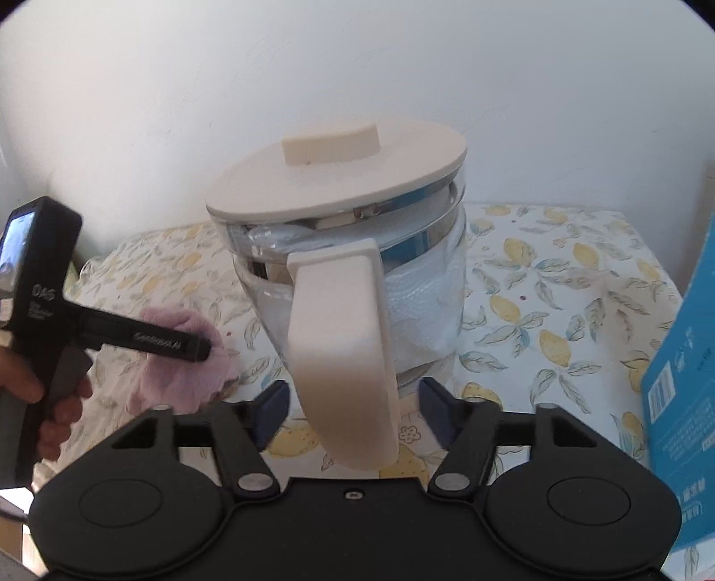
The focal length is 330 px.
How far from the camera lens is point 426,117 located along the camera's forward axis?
0.39 metres

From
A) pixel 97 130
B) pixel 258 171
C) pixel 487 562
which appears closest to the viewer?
pixel 487 562

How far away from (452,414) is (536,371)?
18.3 centimetres

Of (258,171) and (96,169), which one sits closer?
(258,171)

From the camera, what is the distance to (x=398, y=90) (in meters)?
0.37

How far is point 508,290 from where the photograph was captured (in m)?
0.31

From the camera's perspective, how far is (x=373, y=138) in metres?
0.15

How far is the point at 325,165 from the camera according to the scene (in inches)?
5.98

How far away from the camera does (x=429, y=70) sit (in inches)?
13.40

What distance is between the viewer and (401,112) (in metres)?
0.39

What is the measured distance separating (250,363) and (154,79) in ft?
1.69

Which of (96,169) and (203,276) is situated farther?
(96,169)

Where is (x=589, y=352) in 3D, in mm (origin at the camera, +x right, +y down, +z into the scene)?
(208, 36, 237)

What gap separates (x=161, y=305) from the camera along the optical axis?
390mm

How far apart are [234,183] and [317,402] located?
12.4cm

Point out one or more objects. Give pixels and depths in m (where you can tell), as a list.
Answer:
- blue box [684, 393]
- white wall [358, 67]: 0.356 m
- glass container [358, 277]

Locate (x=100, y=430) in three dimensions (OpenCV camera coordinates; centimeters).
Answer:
(-26.3, 12.5, 25.7)

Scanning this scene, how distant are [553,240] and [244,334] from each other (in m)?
0.37
